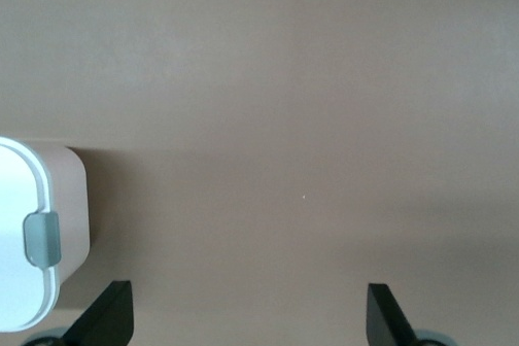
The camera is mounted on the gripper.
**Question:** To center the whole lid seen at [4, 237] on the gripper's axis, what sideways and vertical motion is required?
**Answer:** Left 30.8 cm, then down 7.7 cm.

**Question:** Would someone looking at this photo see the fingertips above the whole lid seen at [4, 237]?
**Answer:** No.

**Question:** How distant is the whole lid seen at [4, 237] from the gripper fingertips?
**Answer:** 43.1 cm.

